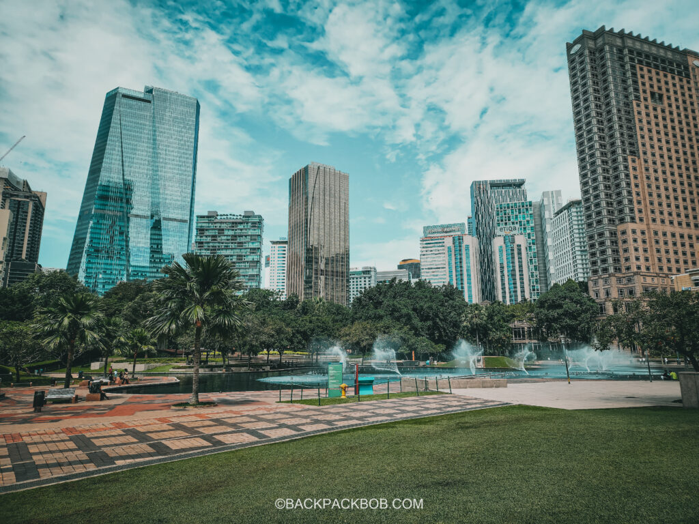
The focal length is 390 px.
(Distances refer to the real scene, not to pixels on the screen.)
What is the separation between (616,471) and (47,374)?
2465 inches

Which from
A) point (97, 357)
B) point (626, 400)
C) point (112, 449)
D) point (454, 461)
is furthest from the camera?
point (97, 357)

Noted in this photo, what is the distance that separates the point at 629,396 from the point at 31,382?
46.9 meters

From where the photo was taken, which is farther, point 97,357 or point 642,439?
point 97,357

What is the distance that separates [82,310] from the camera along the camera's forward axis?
27.5 metres

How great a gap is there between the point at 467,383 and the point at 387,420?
15.8m

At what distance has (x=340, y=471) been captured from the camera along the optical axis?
8.65 meters

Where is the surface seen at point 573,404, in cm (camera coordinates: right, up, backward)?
(1127, -721, -1980)

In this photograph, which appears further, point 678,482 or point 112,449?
point 112,449

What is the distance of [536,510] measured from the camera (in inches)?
244

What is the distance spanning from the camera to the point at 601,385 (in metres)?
31.5

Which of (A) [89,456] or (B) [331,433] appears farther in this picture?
(B) [331,433]

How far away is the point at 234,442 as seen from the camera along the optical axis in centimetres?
1196

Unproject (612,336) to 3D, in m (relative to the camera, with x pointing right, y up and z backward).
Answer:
(16.16, -4.55, -24.12)

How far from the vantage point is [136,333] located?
160ft

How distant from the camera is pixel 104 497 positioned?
24.1ft

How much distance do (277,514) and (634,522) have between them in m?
5.30

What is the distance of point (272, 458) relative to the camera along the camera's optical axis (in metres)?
9.95

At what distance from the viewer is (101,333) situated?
1291 inches

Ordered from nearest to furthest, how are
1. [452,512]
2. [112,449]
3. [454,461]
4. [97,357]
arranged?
1. [452,512]
2. [454,461]
3. [112,449]
4. [97,357]

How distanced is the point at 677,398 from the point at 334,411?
62.4 ft

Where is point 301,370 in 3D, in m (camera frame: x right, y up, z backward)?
(-8.42, -18.94, -68.75)

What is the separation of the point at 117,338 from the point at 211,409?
34421 millimetres
